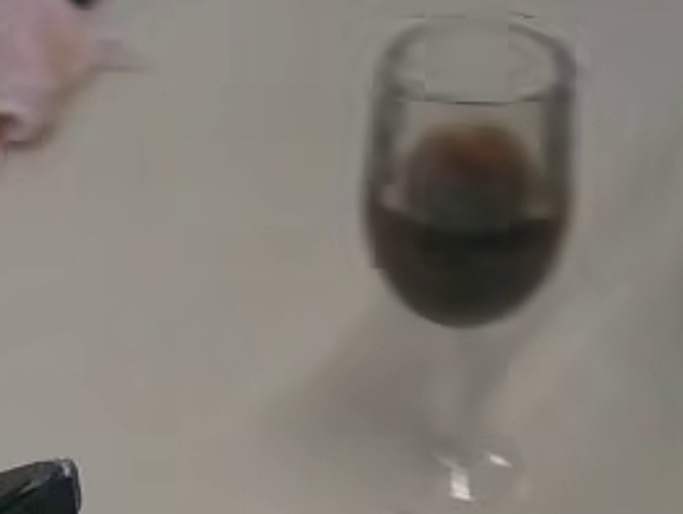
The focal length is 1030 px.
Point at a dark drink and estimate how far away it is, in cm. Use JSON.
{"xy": [465, 230], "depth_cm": 31.8}
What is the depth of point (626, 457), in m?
0.415
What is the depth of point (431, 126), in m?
0.309
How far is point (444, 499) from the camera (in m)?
0.401
